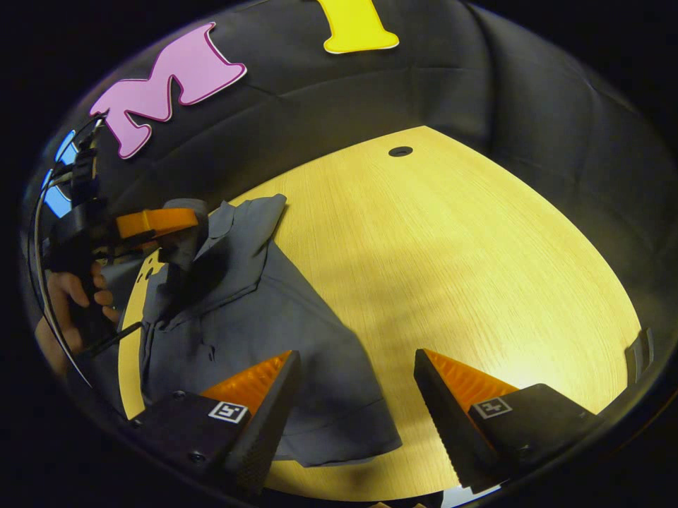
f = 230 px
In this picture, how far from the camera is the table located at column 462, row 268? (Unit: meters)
0.225
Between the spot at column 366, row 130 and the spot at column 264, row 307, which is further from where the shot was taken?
spot at column 366, row 130
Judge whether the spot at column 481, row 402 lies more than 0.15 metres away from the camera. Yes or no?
No
